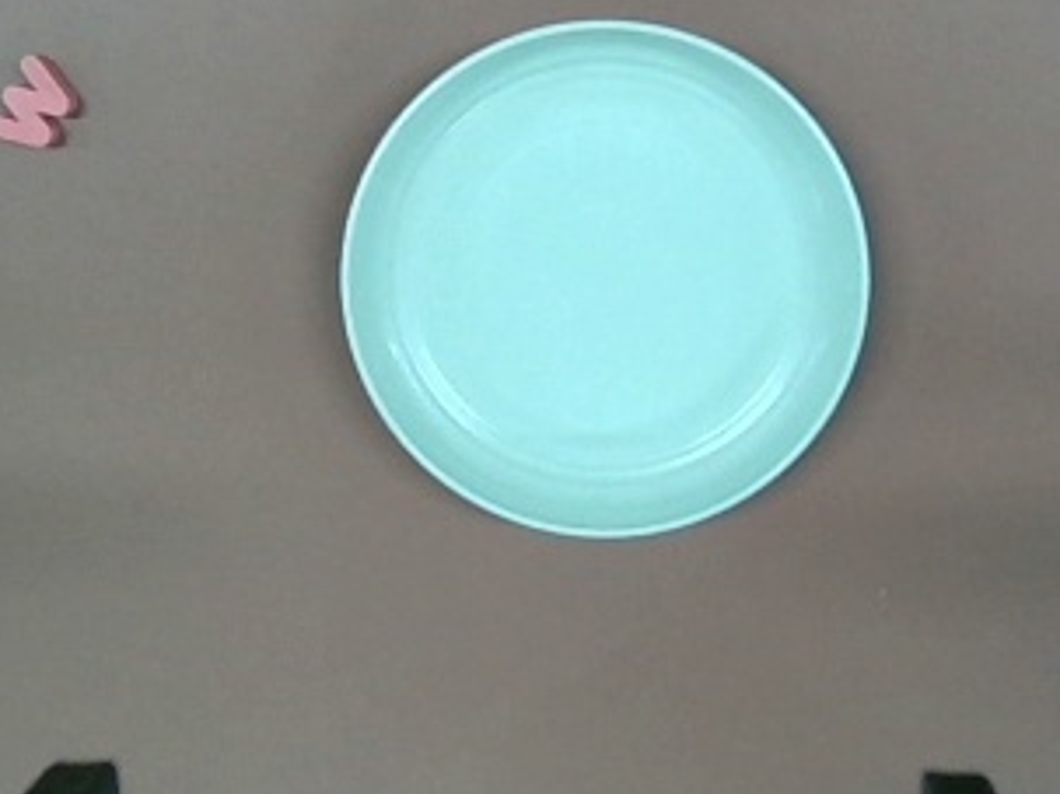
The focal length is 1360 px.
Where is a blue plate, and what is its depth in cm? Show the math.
Position in the image: (606, 243)
Endpoints: (344, 279), (869, 279)
Apparent size = 869 - 344 = 525 px
Real size ≈ 19.7 cm
Distance = focal length * real size / apparent size = 1360 * 19.7 / 525 = 51.0 cm
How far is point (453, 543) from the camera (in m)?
0.556
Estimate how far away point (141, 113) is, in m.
0.520
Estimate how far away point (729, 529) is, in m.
0.553
